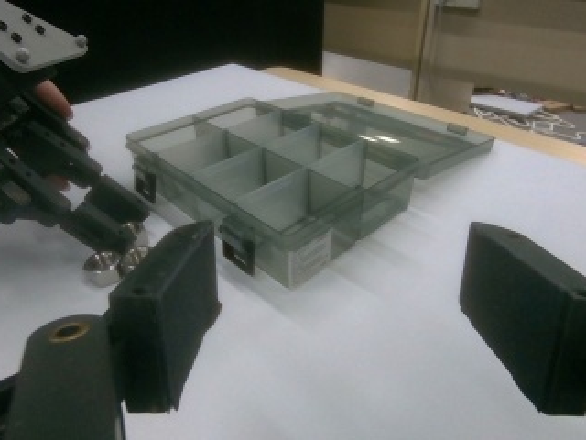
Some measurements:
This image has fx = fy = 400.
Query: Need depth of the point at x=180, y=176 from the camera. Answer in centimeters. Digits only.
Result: 27.1
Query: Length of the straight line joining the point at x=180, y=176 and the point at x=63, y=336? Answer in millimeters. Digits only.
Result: 217
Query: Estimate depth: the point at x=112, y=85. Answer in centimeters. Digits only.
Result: 90.3
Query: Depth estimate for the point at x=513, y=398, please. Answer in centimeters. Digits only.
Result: 17.7
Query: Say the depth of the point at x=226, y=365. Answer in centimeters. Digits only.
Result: 19.6
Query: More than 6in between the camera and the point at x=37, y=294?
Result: Yes
